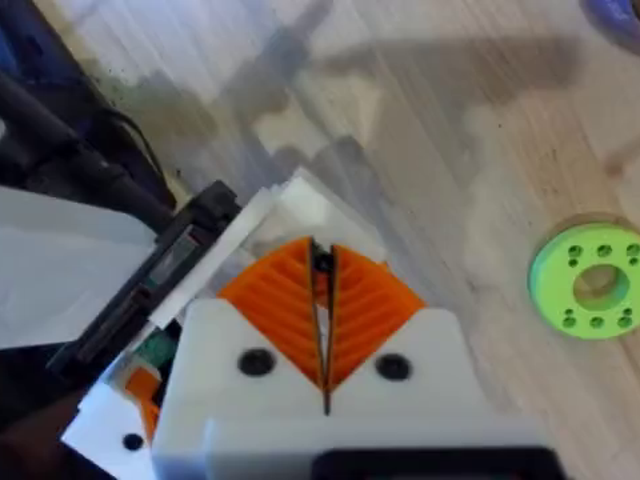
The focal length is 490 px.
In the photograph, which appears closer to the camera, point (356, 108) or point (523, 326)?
point (356, 108)

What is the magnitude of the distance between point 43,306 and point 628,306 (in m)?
0.371

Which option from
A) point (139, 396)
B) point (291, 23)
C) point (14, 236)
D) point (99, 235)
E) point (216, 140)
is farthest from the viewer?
point (216, 140)

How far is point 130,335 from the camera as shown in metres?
0.214

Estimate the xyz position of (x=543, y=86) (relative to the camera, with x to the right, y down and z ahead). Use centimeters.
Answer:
(15.2, -10.5, 33.1)

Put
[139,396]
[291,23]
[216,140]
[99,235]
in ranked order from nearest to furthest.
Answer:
[99,235] < [139,396] < [291,23] < [216,140]

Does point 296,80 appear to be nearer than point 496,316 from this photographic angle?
Yes

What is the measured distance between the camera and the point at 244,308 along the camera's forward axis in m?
0.158

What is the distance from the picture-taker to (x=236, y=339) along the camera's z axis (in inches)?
5.65

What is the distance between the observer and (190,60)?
1.175ft

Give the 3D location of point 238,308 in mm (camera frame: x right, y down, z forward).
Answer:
(-26, 22, 157)

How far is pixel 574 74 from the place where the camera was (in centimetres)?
32.6

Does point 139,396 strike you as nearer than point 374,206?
Yes

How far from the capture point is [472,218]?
0.369m

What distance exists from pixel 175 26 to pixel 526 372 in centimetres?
38.7

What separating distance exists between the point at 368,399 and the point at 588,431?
1.254 feet

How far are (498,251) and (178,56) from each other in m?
0.282

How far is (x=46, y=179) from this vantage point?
198 mm

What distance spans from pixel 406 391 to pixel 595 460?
39.6cm

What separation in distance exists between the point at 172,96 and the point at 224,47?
0.056 m

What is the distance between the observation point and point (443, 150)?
0.355m

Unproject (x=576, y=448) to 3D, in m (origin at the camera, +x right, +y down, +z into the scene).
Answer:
(0.222, 0.181, 0.425)

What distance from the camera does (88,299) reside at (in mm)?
186
